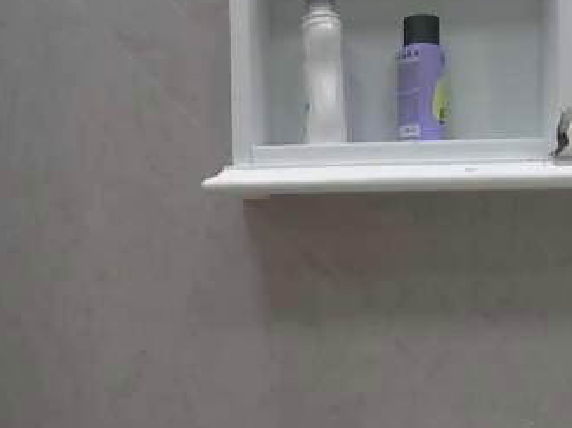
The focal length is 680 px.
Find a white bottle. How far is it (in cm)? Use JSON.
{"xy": [323, 68], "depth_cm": 62.0}
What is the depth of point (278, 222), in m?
0.710
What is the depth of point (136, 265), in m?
0.737
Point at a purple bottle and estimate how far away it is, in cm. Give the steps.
Location: (423, 106)
Edges: (397, 77), (442, 77)
Span in pixels = 442 − 397 = 45 px
Actual span ≈ 4.2 cm
Distance from the camera = focal length × actual span ÷ span in pixels = 680 × 4.2 ÷ 45 = 63.5 cm
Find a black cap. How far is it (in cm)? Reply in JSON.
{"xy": [420, 28], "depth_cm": 62.5}
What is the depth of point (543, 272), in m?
0.676
